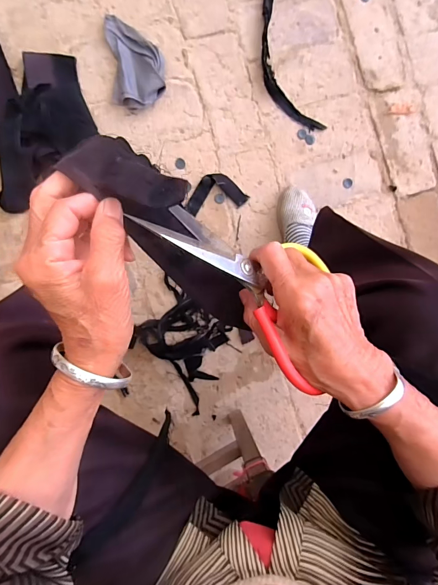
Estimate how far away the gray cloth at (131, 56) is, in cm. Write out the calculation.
Edge pixels: (117, 17), (131, 110)
Physical span ≈ 19.1 cm
Apparent span = √((131 - 117)² + (110 - 17)²) = 94 px
Focal length ≈ 340 px
Distance from the camera = focal length · physical span / apparent span = 340 · 19.1 / 94 = 69.1 cm
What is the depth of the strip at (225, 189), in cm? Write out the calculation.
Edge pixels: (185, 207), (247, 195)
Physical span ≈ 13.8 cm
Apparent span = √((247 - 185)² + (207 - 195)²) = 63 px
Distance from the camera = focal length · physical span / apparent span = 340 · 13.8 / 63 = 74.5 cm
